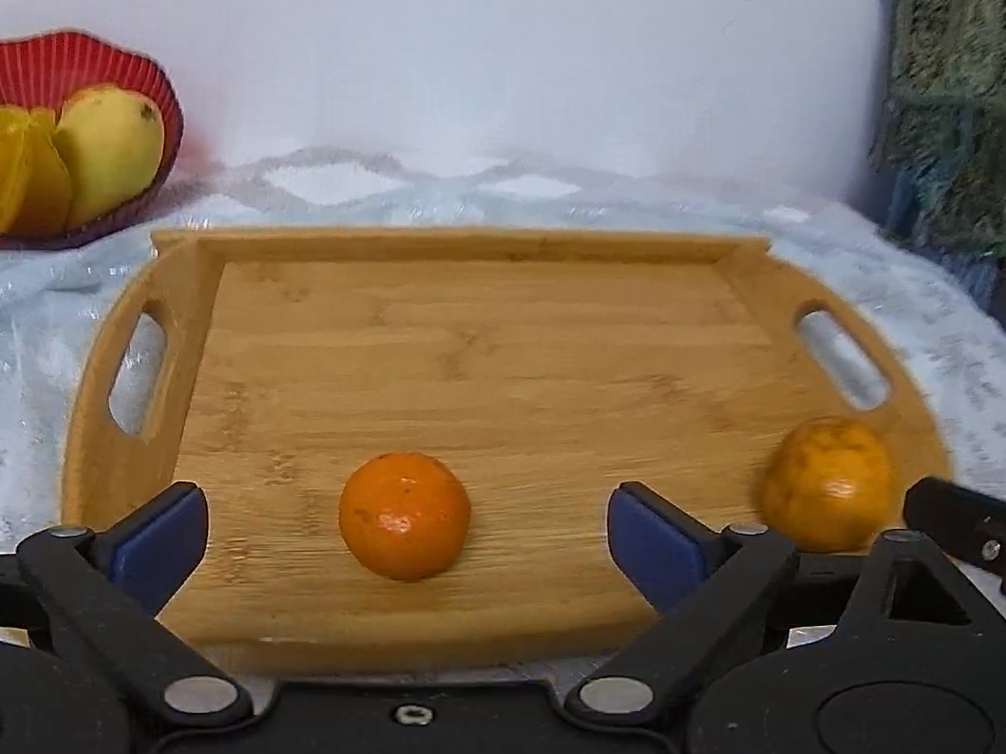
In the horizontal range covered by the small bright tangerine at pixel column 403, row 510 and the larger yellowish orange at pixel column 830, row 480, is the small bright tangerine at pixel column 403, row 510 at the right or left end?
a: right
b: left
b: left

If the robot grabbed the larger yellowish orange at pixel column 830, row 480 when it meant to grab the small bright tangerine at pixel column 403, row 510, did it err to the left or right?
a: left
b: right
b: right

